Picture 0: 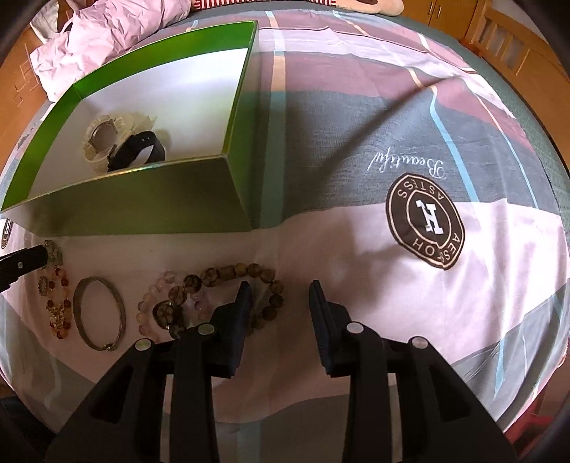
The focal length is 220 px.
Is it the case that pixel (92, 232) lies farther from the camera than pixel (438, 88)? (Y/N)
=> N
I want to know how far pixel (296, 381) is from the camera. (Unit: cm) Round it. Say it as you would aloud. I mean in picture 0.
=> eleven centimetres
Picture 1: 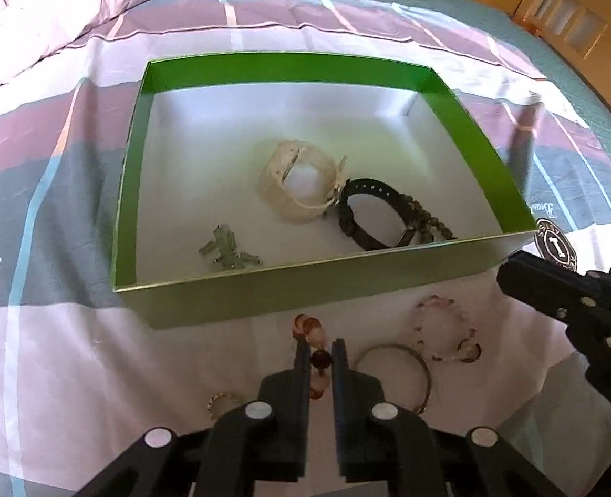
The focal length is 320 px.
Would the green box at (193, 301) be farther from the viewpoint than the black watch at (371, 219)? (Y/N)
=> N
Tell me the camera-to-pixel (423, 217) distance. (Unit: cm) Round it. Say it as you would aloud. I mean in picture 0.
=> fourteen centimetres
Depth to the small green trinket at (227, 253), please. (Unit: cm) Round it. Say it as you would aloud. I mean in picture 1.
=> twenty-two centimetres
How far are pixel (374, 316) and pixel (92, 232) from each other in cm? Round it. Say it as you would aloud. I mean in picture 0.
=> twenty-two centimetres
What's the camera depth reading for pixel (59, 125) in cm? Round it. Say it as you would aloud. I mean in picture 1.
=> twenty-six centimetres
